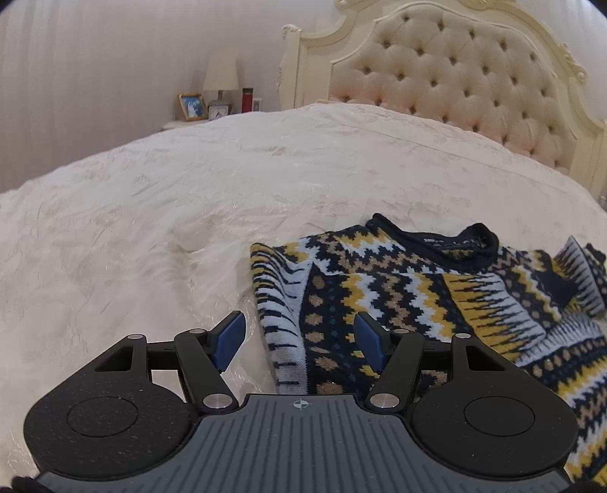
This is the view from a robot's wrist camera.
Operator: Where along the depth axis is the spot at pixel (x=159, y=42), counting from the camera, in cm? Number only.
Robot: 97.3
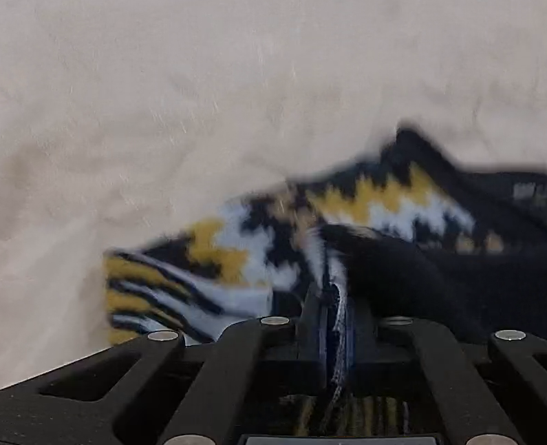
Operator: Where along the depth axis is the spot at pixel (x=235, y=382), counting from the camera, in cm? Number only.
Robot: 7.9
